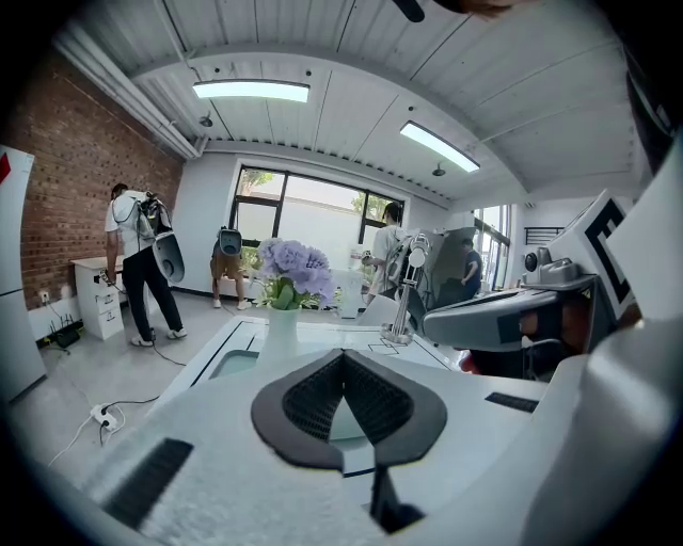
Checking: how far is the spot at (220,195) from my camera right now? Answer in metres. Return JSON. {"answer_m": 2.25}
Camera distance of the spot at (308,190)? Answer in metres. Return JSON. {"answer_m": 2.90}
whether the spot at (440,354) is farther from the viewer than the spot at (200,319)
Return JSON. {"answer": false}
